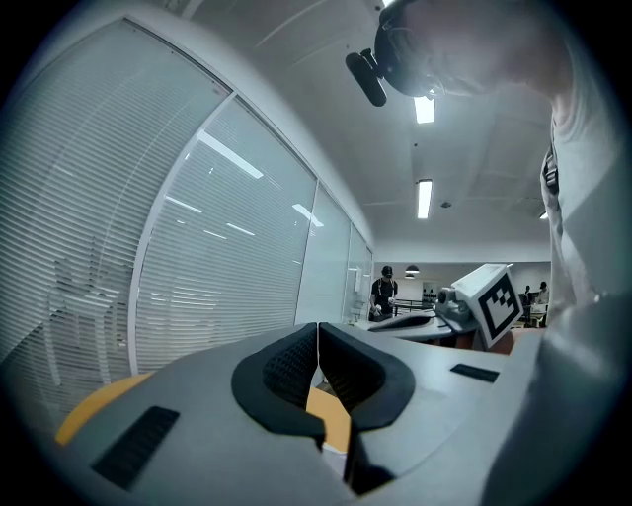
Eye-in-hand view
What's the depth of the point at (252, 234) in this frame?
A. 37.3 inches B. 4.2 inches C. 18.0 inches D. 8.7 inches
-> A. 37.3 inches
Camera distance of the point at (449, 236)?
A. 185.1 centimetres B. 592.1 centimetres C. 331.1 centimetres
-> C. 331.1 centimetres
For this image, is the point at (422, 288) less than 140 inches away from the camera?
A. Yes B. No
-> B. No
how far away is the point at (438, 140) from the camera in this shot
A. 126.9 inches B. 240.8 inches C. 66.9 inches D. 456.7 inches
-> C. 66.9 inches
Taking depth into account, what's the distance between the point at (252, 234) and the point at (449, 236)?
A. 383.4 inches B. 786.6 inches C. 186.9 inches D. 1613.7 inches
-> C. 186.9 inches
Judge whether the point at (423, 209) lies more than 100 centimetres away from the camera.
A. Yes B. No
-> A. Yes
